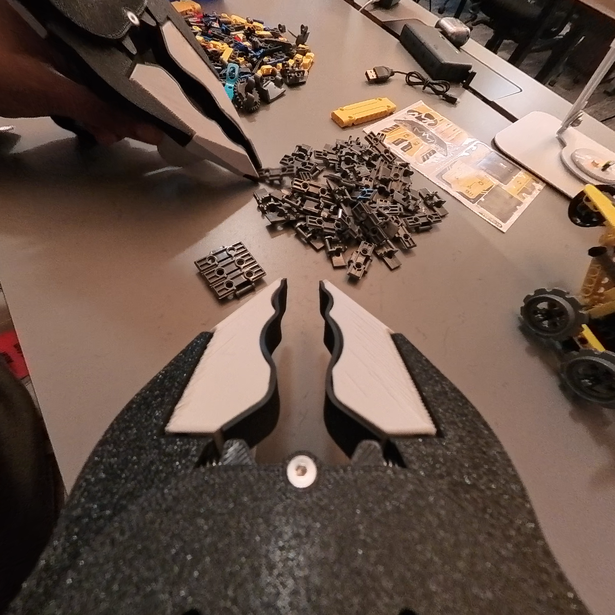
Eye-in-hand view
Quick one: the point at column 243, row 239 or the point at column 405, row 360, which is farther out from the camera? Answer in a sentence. I think the point at column 243, row 239.
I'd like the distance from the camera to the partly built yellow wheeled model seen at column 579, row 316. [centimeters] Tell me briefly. Somewhere near 17.4 cm.
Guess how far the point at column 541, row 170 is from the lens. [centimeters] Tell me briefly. About 31.5 cm from the camera.
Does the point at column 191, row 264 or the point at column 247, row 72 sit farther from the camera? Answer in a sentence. The point at column 247, row 72 is more distant.
